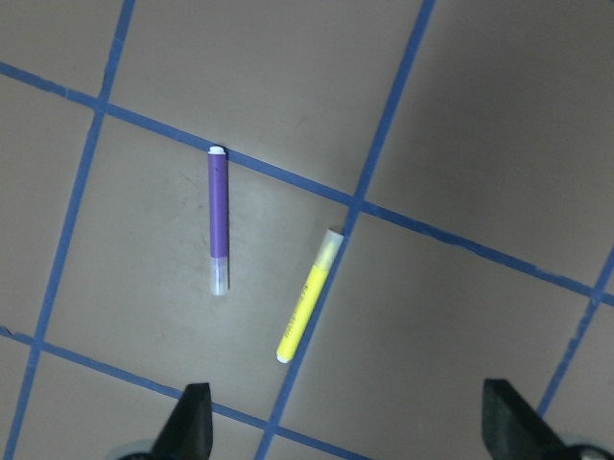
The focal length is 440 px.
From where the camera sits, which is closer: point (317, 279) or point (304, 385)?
point (317, 279)

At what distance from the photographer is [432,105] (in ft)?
1.281

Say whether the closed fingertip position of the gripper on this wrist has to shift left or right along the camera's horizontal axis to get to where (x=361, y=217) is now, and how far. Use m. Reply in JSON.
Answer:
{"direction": "right", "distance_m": 0.035}

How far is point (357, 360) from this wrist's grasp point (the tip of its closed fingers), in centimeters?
28.3

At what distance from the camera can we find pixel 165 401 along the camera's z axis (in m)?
0.444

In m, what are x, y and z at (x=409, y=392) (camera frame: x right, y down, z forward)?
(0.098, 0.158, 0.438)

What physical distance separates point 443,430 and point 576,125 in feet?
1.033

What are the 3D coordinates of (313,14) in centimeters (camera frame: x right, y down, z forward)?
(0.3, -18.5, 37.9)

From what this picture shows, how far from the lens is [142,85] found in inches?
15.40

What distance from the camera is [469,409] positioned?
1.444 ft

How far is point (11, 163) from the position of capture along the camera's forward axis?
0.404 meters

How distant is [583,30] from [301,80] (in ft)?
0.801

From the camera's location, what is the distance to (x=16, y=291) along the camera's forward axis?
0.426 meters

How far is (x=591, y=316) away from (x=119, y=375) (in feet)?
1.510

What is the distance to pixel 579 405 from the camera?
0.438 m

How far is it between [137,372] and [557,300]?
1.348 ft

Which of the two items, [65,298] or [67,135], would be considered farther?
[65,298]

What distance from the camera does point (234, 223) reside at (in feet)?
1.350

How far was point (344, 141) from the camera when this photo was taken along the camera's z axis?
397 mm

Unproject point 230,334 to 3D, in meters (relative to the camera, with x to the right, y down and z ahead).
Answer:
(-0.076, 0.100, 0.431)

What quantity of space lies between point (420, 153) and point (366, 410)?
25.5 centimetres

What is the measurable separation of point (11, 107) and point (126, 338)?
0.772 ft

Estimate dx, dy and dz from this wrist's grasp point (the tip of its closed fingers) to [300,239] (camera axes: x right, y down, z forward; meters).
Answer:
(-0.021, -0.051, 0.252)

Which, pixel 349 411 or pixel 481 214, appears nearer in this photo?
pixel 481 214

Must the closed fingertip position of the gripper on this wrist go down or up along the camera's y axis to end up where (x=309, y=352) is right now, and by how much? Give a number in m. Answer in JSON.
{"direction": "down", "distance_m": 0.060}
